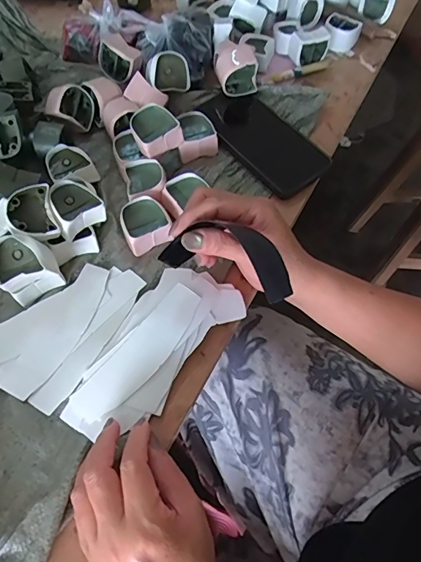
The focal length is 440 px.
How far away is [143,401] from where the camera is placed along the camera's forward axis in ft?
1.178

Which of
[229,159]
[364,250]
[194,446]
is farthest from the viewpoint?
[364,250]

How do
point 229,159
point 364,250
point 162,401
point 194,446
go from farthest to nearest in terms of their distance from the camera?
point 364,250, point 194,446, point 229,159, point 162,401

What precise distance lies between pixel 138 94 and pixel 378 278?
796 millimetres

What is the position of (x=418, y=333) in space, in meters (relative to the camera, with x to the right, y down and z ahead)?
(0.182, 0.045, 0.383)

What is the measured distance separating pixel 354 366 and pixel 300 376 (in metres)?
0.069

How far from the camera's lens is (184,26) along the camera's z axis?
1.714 feet

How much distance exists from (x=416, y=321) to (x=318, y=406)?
0.533ft

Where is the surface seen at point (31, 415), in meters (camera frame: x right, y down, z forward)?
(-0.148, 0.111, 0.359)

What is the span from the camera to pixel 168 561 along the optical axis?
0.278 metres

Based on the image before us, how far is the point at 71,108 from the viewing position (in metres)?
0.495

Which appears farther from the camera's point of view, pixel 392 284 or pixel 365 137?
pixel 365 137

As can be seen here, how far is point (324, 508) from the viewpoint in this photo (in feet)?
1.504

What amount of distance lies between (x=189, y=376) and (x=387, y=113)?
146.7 cm

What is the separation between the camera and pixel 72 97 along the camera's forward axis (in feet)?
1.630

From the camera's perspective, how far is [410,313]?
389mm

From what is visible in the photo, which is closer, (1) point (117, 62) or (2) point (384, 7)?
(1) point (117, 62)

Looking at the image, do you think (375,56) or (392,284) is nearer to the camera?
(375,56)

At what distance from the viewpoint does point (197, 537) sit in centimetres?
29.7

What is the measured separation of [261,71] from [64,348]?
42.6cm

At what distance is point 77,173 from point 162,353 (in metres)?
0.212

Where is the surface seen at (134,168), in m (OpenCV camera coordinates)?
(-0.080, -0.118, 0.459)

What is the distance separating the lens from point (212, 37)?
1.840 ft
